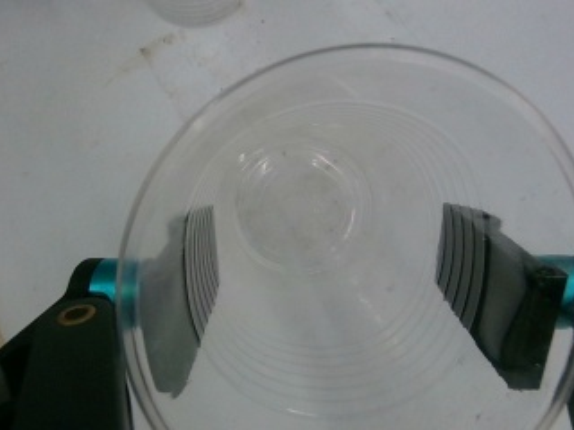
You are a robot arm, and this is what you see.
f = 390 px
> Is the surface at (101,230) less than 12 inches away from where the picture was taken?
Yes.
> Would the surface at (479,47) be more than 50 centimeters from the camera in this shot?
No.
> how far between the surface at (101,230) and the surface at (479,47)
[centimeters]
26.3 centimeters.
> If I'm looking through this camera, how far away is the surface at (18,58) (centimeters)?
24.0 centimeters.
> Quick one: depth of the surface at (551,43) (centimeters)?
25.8 centimeters.
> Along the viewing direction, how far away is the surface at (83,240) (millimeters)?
216 millimeters.
